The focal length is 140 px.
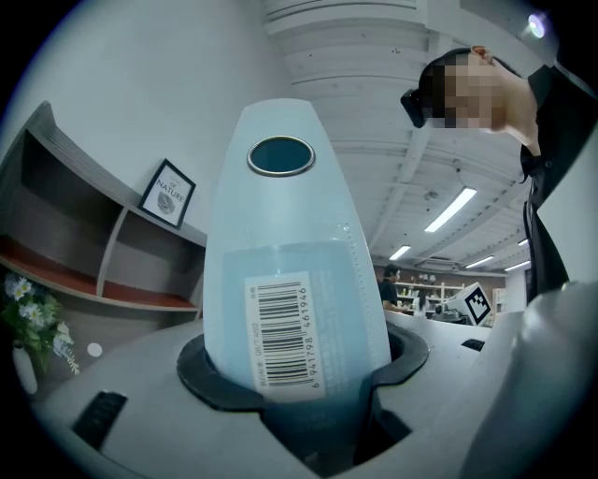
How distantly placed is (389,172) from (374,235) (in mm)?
1986

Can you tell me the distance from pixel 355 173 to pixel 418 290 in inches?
174.51

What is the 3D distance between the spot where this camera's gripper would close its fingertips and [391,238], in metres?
4.144

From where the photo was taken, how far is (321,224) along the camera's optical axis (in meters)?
0.078

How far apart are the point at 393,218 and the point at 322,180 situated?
3236 mm

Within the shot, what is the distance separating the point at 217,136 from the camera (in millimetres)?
495

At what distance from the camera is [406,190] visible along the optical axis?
1862 millimetres

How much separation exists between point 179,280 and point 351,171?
2.237 m

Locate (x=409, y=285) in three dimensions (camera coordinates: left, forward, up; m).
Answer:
(-3.624, 3.902, -1.563)

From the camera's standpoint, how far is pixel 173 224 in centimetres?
35.7

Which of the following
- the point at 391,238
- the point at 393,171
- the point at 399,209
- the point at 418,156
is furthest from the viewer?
the point at 391,238

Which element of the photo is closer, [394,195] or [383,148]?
[383,148]

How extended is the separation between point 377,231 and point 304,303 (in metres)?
3.548

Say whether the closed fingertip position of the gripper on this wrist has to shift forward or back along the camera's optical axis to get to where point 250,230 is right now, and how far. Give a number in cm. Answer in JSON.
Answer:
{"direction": "back", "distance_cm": 3.1}

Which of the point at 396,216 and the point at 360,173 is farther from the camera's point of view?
the point at 396,216

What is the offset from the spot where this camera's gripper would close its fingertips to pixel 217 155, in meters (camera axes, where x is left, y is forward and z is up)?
(0.382, 0.415, 0.426)

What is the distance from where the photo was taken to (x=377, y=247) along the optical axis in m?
4.170

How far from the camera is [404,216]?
2.488 metres

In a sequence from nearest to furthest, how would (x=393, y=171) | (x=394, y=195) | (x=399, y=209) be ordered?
(x=393, y=171) → (x=394, y=195) → (x=399, y=209)

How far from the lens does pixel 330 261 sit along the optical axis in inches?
2.81

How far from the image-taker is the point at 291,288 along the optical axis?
68 millimetres

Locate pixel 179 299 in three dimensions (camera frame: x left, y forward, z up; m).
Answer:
(0.421, 0.381, -0.212)

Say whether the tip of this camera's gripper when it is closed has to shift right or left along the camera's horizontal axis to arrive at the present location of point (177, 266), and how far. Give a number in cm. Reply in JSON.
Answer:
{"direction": "left", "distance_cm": 46.6}

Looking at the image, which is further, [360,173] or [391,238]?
[391,238]

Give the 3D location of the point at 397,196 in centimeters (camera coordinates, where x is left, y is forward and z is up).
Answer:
(-146.4, 185.3, 63.8)

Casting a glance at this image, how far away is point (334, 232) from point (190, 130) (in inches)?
26.37

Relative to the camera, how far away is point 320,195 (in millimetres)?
84
